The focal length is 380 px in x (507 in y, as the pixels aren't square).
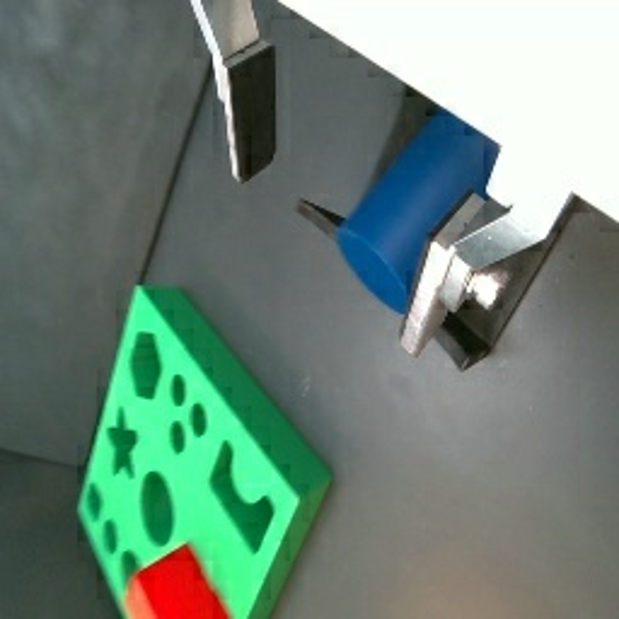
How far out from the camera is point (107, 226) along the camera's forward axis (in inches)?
16.42

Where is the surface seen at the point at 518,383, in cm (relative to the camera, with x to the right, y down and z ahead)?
(13.3, 3.3, 23.2)

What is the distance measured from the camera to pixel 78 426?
1.640 feet

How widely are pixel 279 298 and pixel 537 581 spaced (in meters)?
0.24

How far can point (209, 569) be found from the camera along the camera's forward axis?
1.032 feet

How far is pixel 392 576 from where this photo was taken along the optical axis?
0.28 meters

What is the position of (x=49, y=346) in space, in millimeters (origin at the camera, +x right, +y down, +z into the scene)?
(-307, 32, 455)

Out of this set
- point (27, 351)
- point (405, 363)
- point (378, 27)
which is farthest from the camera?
point (27, 351)

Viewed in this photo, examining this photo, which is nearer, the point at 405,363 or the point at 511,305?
the point at 511,305

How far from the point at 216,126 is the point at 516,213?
34.3 cm

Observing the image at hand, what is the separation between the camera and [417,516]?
26.7 cm

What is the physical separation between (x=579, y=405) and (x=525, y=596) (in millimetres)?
94

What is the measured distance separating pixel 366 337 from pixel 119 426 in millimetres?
284

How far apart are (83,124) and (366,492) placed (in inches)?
14.80

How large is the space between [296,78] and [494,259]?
274mm

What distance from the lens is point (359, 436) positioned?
292 mm

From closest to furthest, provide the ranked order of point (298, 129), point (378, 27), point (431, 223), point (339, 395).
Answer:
point (378, 27), point (431, 223), point (339, 395), point (298, 129)

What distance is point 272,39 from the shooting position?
341 mm

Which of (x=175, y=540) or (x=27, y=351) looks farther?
(x=27, y=351)

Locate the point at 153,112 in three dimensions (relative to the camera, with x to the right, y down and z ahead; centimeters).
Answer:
(-15.2, -15.3, 38.5)

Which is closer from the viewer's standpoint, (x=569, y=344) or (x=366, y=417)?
(x=569, y=344)

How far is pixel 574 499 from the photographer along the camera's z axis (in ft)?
0.71

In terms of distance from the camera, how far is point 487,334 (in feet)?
0.77
